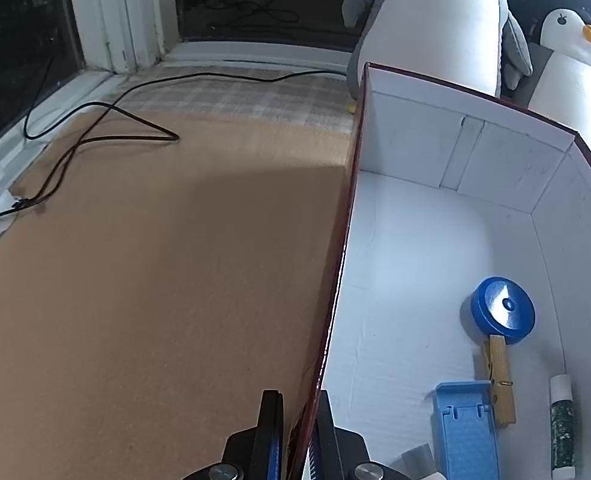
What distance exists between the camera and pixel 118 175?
1.044 feet

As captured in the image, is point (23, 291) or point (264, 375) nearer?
point (264, 375)

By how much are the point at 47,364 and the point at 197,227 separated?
149 millimetres

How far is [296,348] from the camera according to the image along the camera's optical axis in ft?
0.692

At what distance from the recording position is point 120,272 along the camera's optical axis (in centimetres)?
24.4

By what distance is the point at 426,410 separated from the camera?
0.186 metres

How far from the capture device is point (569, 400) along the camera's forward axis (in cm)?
17.6

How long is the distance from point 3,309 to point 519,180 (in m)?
0.449

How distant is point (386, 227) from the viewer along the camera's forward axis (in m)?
0.280

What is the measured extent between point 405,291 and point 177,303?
152 mm

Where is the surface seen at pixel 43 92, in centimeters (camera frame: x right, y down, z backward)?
(-34.4, -22.5, -39.8)

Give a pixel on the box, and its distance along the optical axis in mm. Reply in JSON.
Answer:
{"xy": [422, 243], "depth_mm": 272}

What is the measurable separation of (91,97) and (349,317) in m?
0.465

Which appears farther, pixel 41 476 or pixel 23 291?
pixel 23 291

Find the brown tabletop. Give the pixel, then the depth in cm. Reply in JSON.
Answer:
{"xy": [92, 327], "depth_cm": 21.3}

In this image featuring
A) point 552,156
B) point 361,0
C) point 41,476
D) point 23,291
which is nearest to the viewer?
point 41,476

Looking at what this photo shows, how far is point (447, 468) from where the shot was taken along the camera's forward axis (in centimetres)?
15.8

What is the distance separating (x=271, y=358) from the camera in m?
0.206

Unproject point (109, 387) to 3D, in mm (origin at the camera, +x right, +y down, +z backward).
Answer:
(-112, 83, -186)
